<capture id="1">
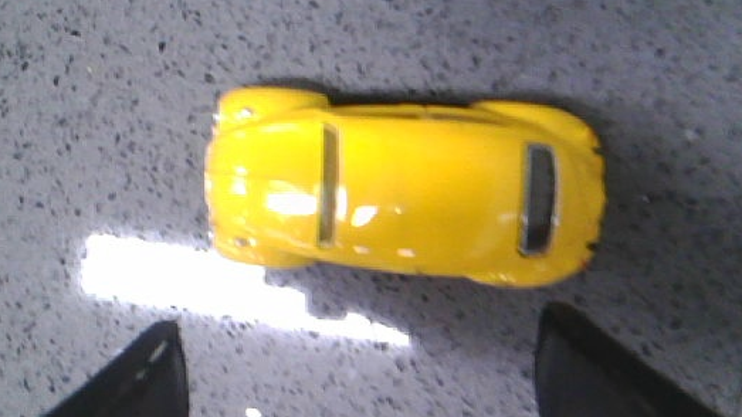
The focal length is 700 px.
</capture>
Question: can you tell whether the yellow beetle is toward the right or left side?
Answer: right

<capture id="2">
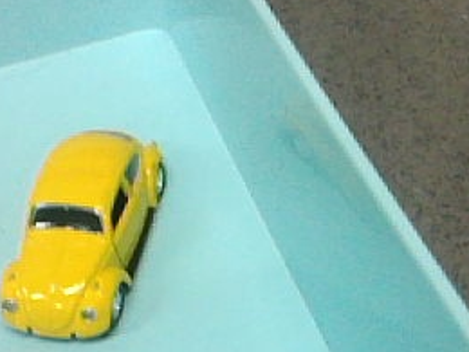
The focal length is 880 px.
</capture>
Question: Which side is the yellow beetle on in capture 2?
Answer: left

